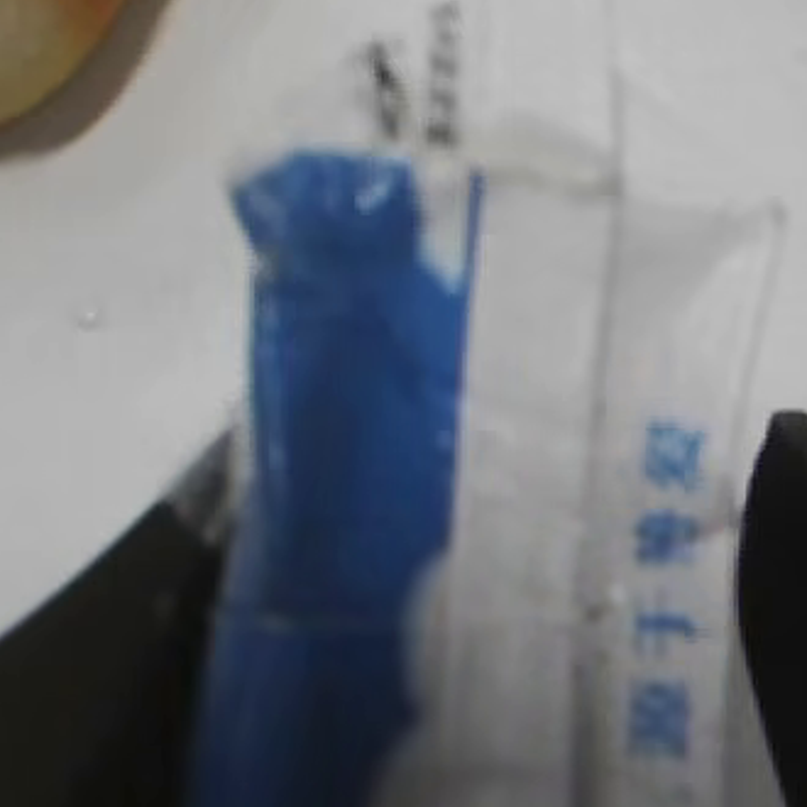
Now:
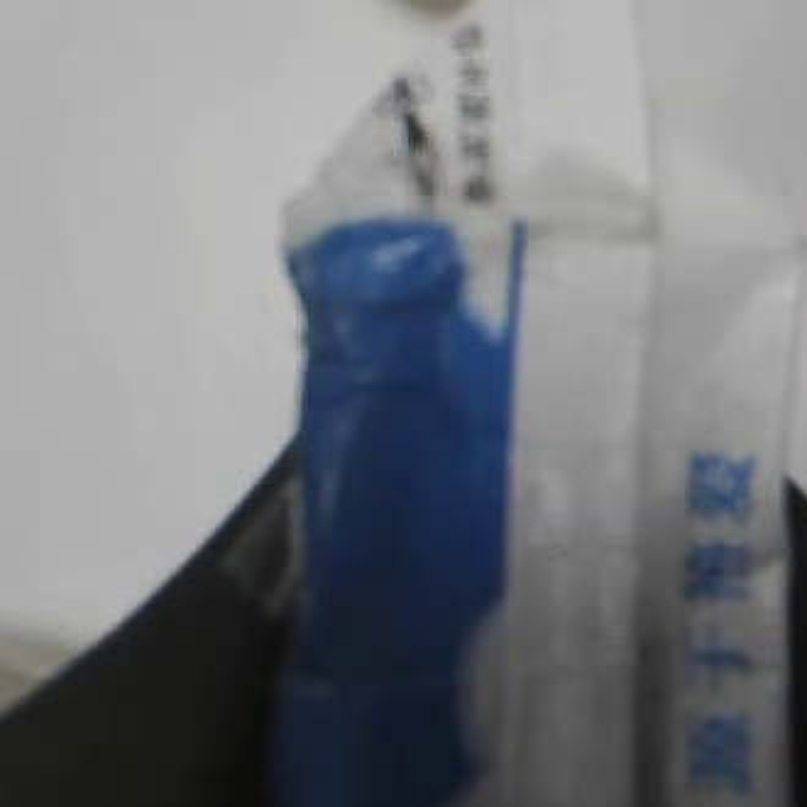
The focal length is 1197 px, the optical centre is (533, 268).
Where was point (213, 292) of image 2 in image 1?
out of view
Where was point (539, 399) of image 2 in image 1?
moved
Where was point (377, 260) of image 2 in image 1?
moved
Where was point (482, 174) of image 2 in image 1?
moved
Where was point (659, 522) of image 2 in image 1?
moved
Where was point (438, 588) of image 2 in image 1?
moved
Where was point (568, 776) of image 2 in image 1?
moved
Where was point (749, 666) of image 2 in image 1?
on the gripper
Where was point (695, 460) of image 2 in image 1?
moved
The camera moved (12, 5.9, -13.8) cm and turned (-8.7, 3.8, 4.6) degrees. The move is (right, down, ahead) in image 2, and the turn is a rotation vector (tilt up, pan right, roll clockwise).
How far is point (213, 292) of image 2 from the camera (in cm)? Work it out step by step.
Match in image 1: out of view, so can't triangulate
Depth by eye ≈ 29.1 cm
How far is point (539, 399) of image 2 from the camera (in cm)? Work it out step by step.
Match in image 1: it moved, so can't triangulate
Depth by eye ≈ 7.2 cm
